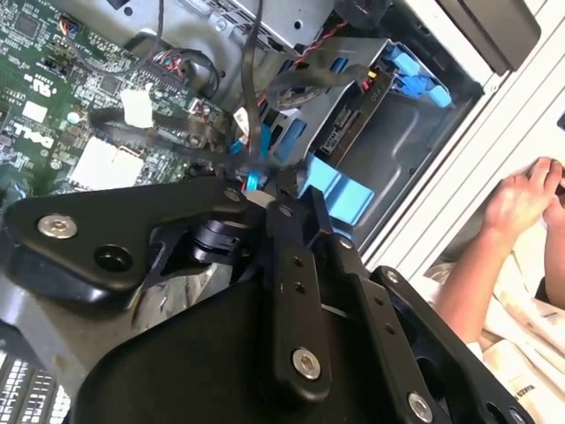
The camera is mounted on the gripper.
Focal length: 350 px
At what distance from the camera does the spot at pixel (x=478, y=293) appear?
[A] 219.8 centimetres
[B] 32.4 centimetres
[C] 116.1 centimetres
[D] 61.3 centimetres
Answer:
D
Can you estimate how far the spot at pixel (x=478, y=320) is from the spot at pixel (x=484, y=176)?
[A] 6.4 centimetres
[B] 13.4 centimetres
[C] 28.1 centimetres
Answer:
C
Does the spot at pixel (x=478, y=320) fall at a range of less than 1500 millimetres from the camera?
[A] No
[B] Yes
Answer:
B
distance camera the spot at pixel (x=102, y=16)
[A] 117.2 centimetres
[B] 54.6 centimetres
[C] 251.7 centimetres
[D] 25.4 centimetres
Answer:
D
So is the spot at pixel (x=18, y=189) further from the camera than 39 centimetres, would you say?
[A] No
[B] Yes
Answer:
A
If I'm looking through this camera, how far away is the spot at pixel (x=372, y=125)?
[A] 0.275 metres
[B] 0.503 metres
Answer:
A
